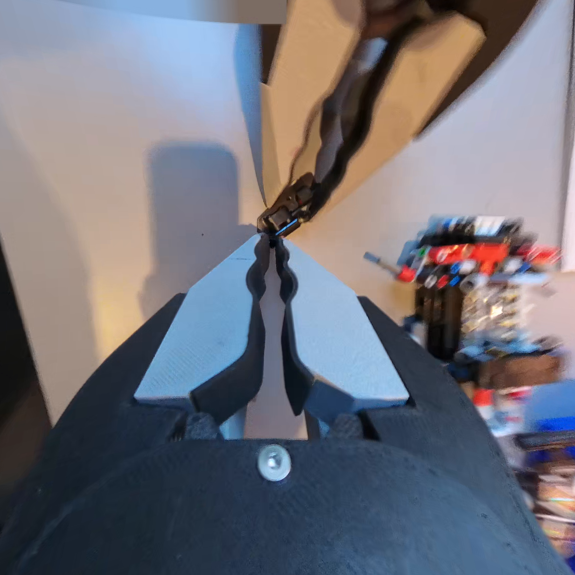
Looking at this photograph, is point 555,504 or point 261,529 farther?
point 555,504

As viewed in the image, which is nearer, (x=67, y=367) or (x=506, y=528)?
(x=506, y=528)

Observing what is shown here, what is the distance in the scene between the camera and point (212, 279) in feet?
0.334

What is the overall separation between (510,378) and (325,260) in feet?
0.371

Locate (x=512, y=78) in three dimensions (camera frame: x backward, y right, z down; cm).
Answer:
(-18.8, 15.0, -14.1)

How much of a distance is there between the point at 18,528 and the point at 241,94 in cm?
18.1

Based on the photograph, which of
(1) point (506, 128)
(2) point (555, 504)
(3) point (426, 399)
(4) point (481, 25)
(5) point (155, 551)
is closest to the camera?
(5) point (155, 551)

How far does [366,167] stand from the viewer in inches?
5.21

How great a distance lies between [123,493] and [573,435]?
20.0cm

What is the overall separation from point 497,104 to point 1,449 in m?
0.453

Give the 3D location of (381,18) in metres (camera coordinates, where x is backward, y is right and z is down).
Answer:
(-0.116, 0.040, -0.117)

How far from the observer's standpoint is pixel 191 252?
157 millimetres

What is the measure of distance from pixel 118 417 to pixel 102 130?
5.75 inches

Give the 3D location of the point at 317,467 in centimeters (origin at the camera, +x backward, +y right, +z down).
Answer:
(-5.2, 0.5, 3.1)

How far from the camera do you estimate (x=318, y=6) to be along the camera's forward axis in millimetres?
88

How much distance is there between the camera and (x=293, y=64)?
0.099 metres

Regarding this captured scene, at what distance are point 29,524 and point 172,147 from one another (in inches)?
6.03

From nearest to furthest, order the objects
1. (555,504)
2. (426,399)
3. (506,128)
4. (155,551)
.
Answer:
(155,551) → (426,399) → (555,504) → (506,128)

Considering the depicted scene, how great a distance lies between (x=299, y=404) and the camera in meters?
0.078

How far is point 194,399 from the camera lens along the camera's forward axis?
0.213 feet

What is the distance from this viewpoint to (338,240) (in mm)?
177

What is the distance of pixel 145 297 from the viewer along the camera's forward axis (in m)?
0.154

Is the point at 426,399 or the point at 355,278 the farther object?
the point at 355,278
